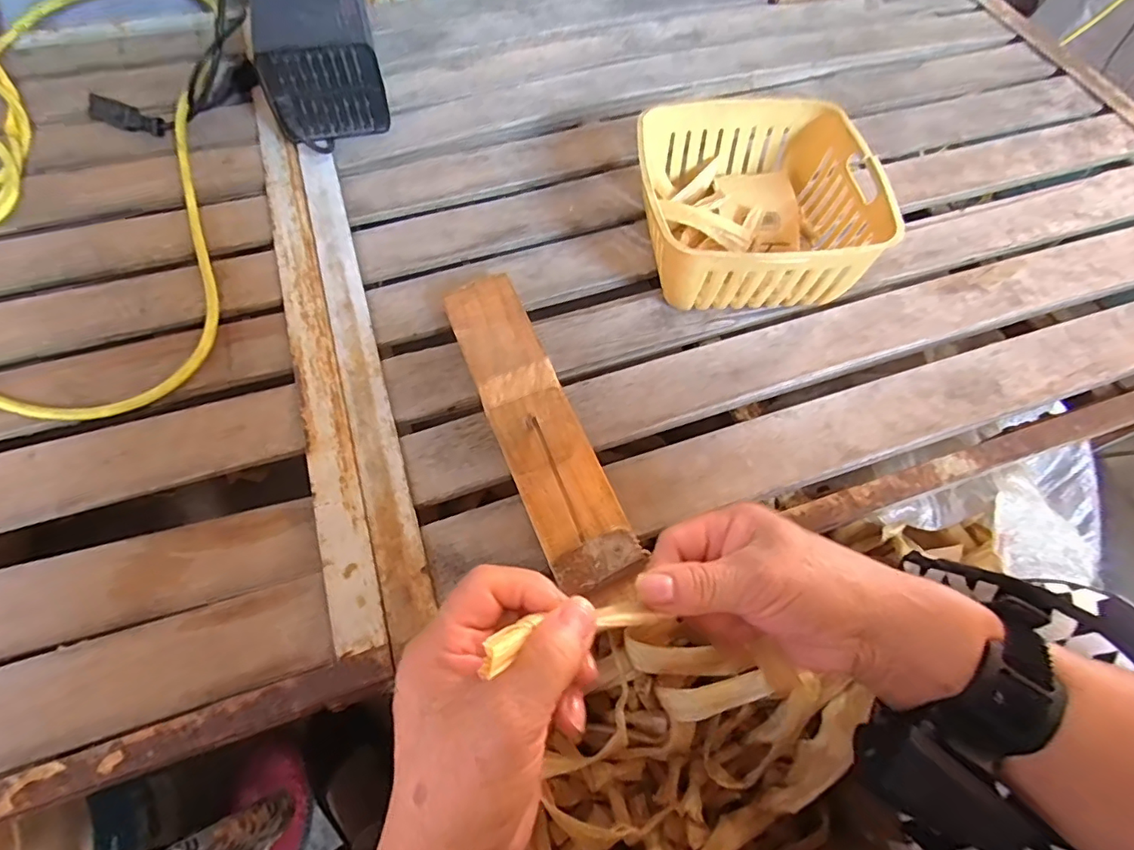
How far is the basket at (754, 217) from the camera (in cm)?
46.6
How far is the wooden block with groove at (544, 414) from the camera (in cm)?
36.9
